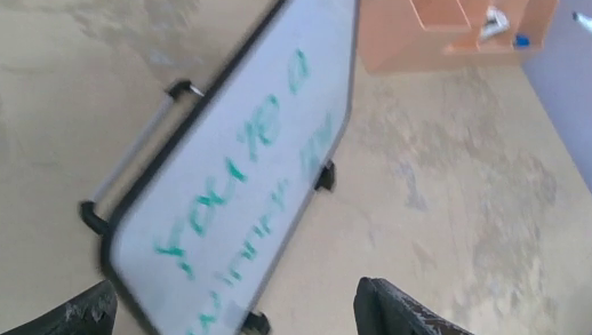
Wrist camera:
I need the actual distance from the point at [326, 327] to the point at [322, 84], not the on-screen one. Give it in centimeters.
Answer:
20.8 centimeters
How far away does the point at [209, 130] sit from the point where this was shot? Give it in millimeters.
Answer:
223 millimeters
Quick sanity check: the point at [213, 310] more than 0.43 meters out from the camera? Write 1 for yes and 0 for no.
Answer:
0
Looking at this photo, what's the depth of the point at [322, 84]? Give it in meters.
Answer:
0.372 meters
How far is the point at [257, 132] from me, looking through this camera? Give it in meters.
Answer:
0.277 meters
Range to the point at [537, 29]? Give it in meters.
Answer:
0.744 meters
